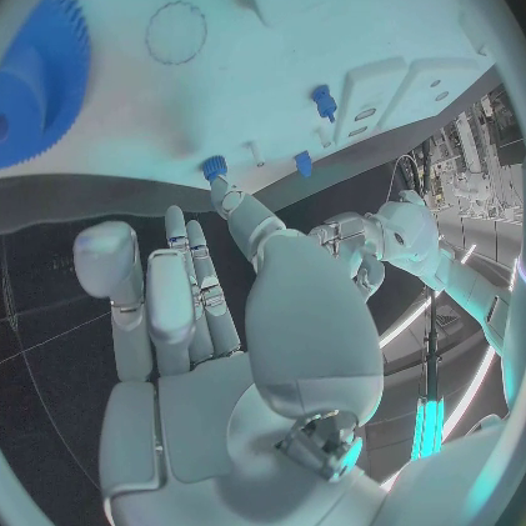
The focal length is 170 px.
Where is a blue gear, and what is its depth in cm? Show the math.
Pixel: (216, 165)
Edges: (204, 173), (225, 161)
Span in pixels = sqrt((225 - 204)^2 + (173 - 161)^2) = 24 px
Physical span ≈ 2.0 cm
Depth = focal length * physical span / span in pixels = 170 * 2.0 / 24 = 14.2 cm
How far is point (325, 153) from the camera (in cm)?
22.6
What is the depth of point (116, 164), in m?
0.088
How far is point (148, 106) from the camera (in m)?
0.064
